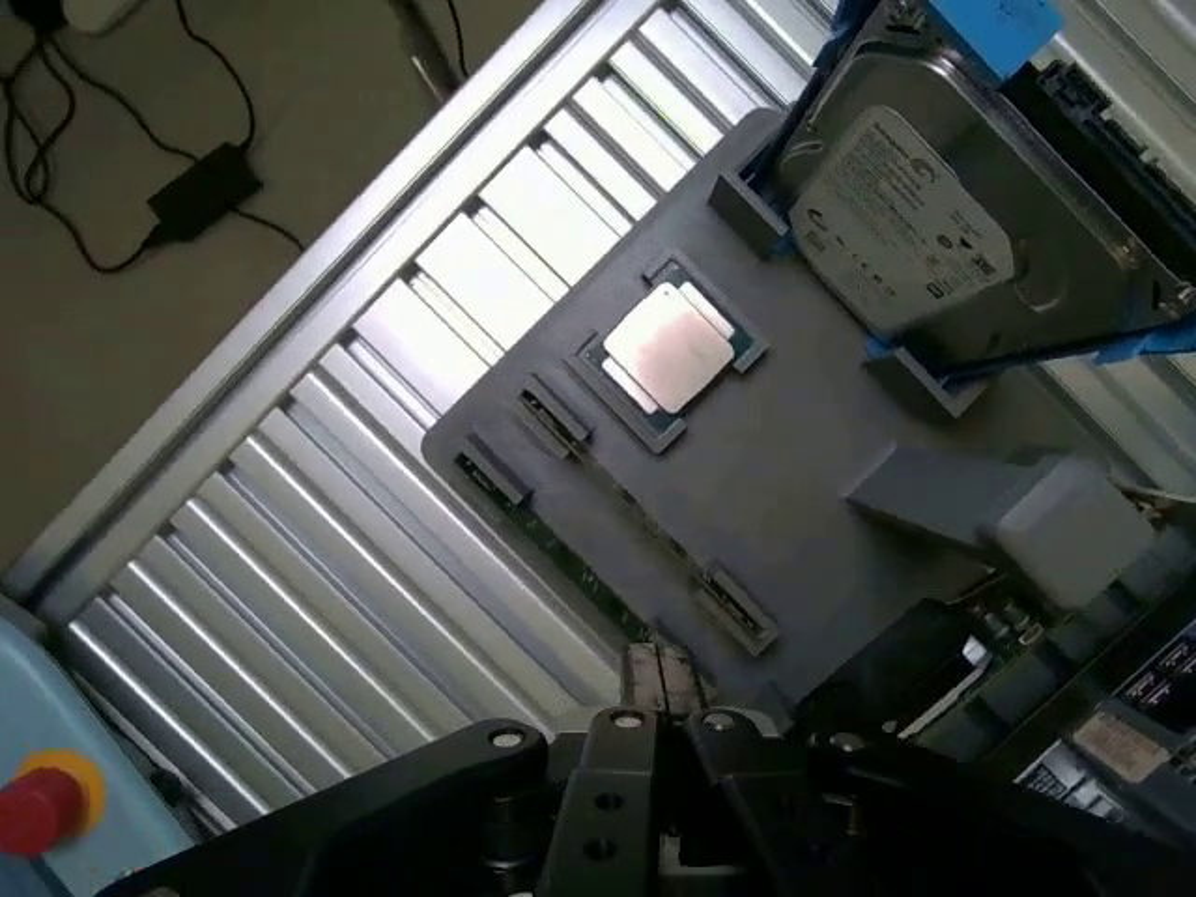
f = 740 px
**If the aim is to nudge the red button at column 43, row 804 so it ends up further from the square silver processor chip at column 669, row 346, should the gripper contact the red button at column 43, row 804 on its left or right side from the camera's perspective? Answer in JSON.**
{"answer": "right"}

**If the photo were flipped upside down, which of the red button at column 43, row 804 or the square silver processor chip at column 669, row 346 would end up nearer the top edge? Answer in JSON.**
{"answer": "the red button"}

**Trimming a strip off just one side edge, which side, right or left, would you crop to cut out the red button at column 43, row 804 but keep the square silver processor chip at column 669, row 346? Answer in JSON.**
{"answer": "left"}

